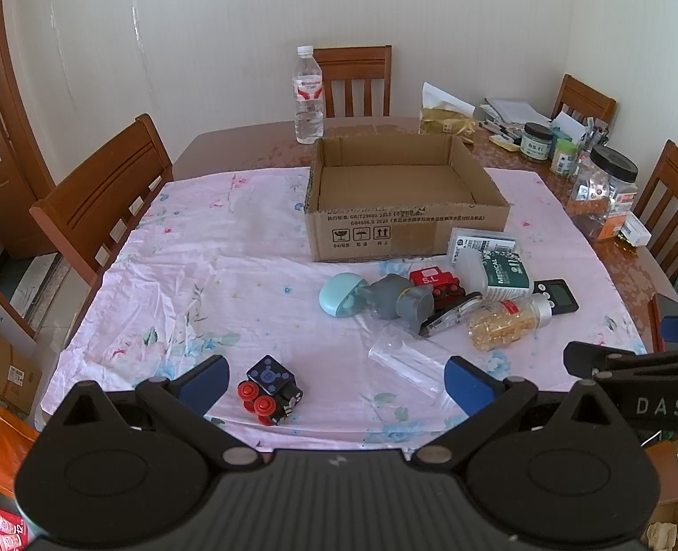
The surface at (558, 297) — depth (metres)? 0.345 m
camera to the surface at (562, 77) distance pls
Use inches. 46.1 in
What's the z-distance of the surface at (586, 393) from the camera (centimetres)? 7.2 cm
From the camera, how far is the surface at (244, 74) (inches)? 47.9 in
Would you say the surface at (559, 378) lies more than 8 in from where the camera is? yes
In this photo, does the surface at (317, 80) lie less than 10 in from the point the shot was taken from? no
